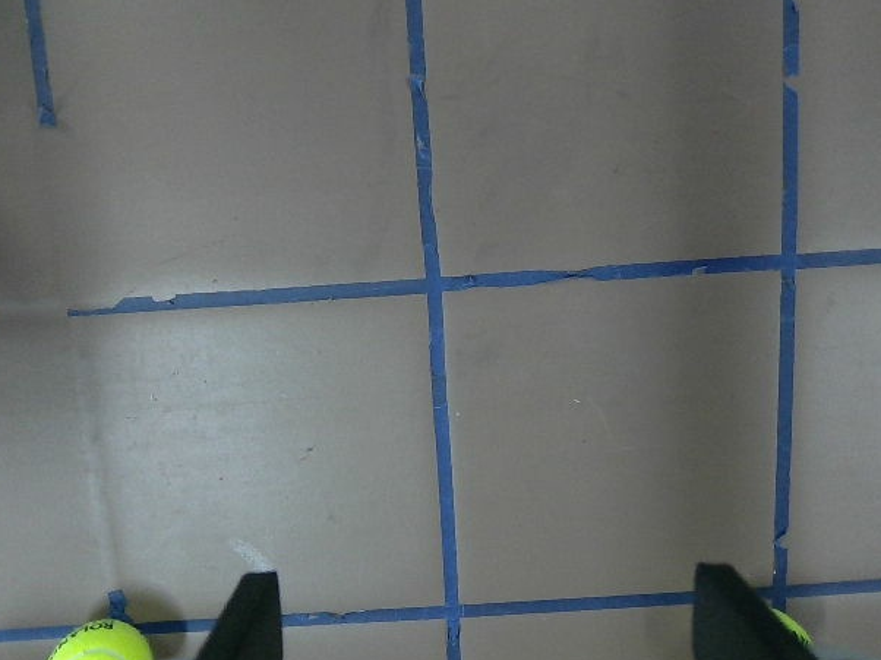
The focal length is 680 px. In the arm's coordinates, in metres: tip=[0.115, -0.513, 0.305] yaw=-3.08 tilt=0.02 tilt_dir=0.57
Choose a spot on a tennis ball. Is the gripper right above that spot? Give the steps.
Tennis ball: pixel (98, 654)
Going straight down, the gripper lands at: (459, 378)
Offset right in the picture ≈ -0.241 m
Offset up in the picture ≈ -0.175 m
Picture right, in the arm's axes = (cos(yaw), sin(yaw)) = (cos(-3.08), sin(-3.08)) = (-0.998, -0.062)
Picture up, in the arm's axes = (-sin(yaw), cos(yaw)) = (0.062, -0.998)
Move = offset right × picture right + offset up × picture up = -0.241 × (-0.998, -0.062) + (-0.175) × (0.062, -0.998) = (0.230, 0.190) m
Goal = tip + move = (0.115, -0.513) + (0.230, 0.190) = (0.345, -0.323) m
Length of the move = √(0.230² + 0.190²) = 0.298 m
Lined up (within 0.02 m)? 0.298 ≥ 0.02, so no
